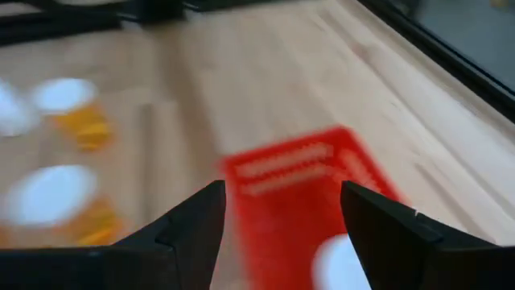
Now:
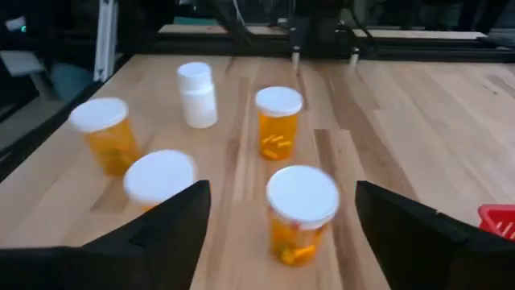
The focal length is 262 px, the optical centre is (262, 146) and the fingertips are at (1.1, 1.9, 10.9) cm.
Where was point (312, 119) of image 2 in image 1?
[138, 95]
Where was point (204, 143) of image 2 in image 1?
[19, 152]
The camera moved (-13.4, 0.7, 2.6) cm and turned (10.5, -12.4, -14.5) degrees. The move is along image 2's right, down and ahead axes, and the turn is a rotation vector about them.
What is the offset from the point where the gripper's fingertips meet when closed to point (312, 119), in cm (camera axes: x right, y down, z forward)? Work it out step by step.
Match in image 1: (138, 95)
Lens distortion: small
Without the rotation = (138, 95) rotated by (-10.5, 12.4, 14.5) degrees = (213, 125)
Shift in x = 213 − 312 = -99 px
Pixels from centre = 213 − 262 = -49 px
Depth = (focal length × move right − pixels from centre × move ahead) ÷ shift = (262 × (-13.4) − (-49) × 2.6) ÷ (-99) = (-3510.8 − (-127.4)) ÷ (-99) = -3383.4 ÷ (-99) = 34.2 cm
Right of the camera = (x − centre x) × depth ÷ focal length = (312 − 262) × 34.2 ÷ 262 = 6.5 cm
Down from the camera = (y − centre y) × depth ÷ focal length = (119 − 146) × 34.2 ÷ 262 = -3.5 cm
Offset = (right, down, depth) − fingertips = (6.5, -3.5, 34.2) − (1.1, 1.9, 10.9) = (5.4, -5.4, 23.3) cm
Between the fingers? no
